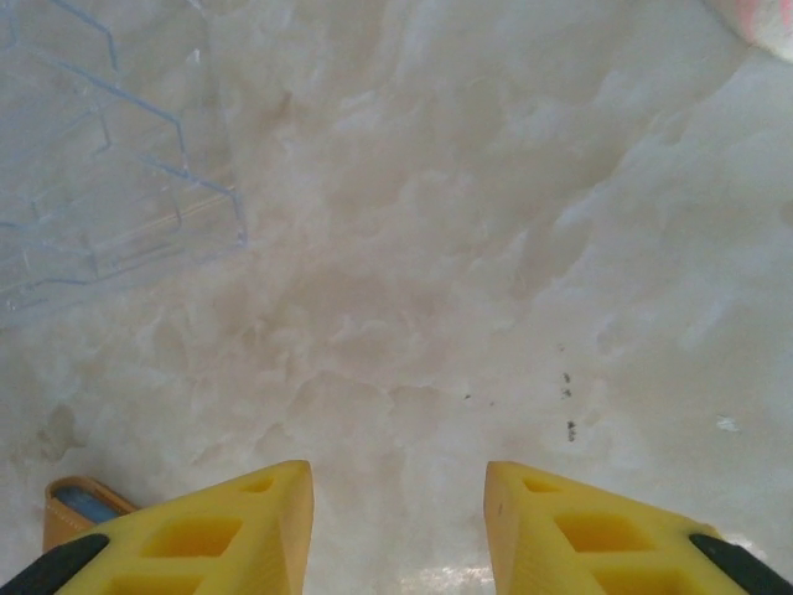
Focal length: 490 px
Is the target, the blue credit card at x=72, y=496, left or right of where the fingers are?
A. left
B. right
A
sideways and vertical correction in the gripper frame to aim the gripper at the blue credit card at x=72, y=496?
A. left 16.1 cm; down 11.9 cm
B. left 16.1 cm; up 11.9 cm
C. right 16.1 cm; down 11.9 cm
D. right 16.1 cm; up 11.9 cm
A
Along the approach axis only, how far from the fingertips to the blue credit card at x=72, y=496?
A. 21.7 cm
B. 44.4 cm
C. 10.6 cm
C
